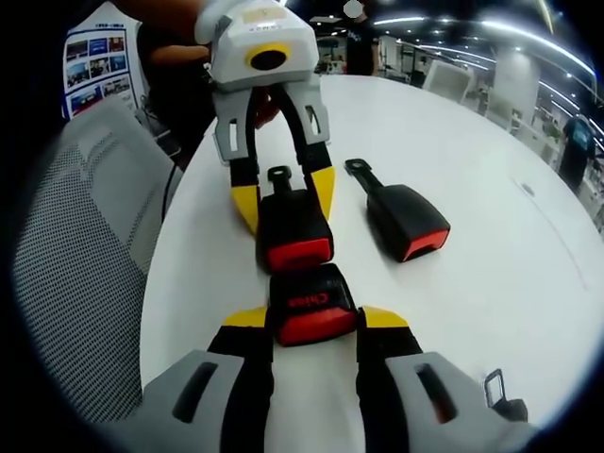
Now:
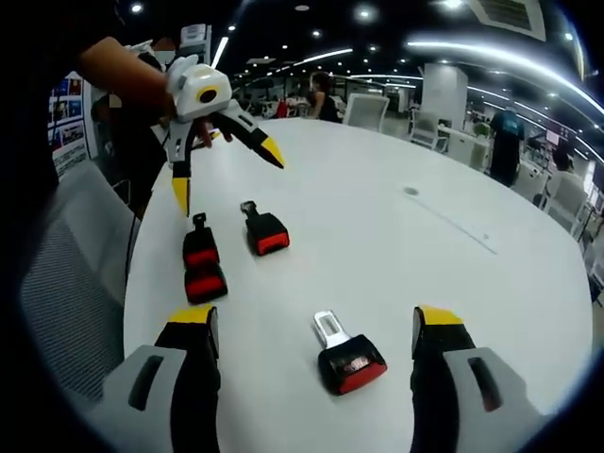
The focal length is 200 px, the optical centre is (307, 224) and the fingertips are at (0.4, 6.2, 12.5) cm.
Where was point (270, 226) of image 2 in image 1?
[423, 214]
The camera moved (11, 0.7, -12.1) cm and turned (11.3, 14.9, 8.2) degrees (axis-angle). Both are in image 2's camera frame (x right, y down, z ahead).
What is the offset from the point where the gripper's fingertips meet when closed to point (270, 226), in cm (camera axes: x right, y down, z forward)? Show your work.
Match in image 1: (423, 214)
Lens distortion: too large to triangulate
Estimated depth ≈ 29.1 cm
Right of the camera = (x - centre x) × depth / focal length = (270 - 307) × 29.1 / 200 = -5.4 cm
Down from the camera = (y - centre y) × depth / focal length = (226 - 224) × 29.1 / 200 = 0.3 cm
Offset = (right, down, depth) - fingertips = (-5.4, 0.3, 29.1) - (0.4, 6.2, 12.5) = (-5.8, -5.9, 16.6) cm
Between the fingers? no
